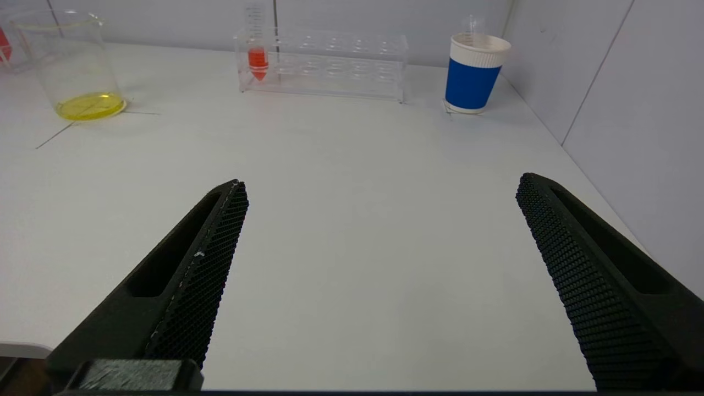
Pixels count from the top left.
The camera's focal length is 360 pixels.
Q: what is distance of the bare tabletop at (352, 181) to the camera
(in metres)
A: 0.361 m
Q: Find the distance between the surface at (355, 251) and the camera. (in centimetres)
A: 28.8 cm
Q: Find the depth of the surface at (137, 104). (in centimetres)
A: 46.5 cm
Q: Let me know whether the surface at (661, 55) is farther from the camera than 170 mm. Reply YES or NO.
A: YES
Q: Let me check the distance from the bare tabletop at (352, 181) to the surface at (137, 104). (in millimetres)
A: 320 mm
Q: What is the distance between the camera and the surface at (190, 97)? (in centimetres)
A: 48.9 cm
